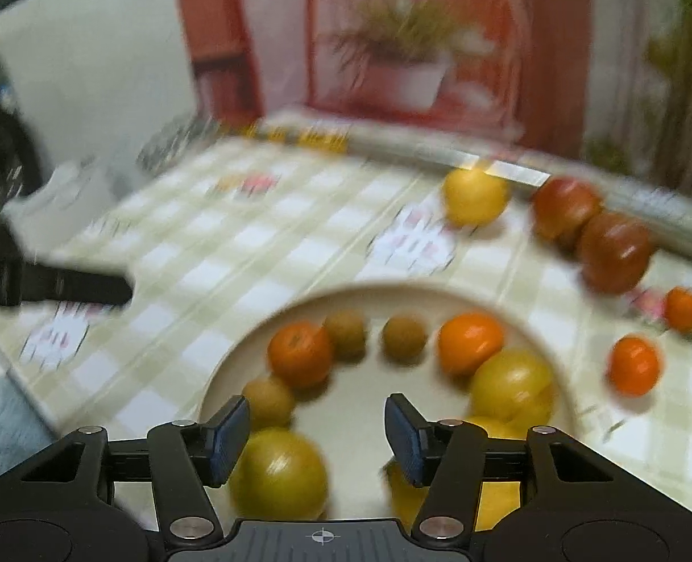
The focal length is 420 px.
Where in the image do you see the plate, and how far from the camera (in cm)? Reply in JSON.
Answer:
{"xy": [383, 299], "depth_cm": 27.5}

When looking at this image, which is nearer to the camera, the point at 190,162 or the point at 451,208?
the point at 451,208

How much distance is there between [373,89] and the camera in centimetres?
75.3

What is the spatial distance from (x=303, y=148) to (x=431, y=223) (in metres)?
0.237

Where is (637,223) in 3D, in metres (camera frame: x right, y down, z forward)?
(0.225, -0.047, 0.270)

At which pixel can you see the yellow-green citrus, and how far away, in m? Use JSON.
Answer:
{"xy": [278, 474], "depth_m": 0.138}

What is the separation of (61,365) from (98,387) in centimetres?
5.2

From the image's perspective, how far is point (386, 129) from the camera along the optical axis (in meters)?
0.601

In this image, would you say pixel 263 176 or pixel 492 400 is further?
pixel 263 176

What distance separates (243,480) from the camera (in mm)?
140

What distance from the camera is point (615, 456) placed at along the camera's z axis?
189mm

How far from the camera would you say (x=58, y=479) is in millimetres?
63

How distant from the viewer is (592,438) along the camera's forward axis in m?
0.201

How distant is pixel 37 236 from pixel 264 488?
1.176m

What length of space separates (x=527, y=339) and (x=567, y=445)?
0.162 meters

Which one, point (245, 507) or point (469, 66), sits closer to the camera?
point (245, 507)

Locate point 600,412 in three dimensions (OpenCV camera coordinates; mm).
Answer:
(154, 76, 213)

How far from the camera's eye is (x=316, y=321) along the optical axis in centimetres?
26.8

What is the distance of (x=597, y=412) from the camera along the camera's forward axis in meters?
0.214
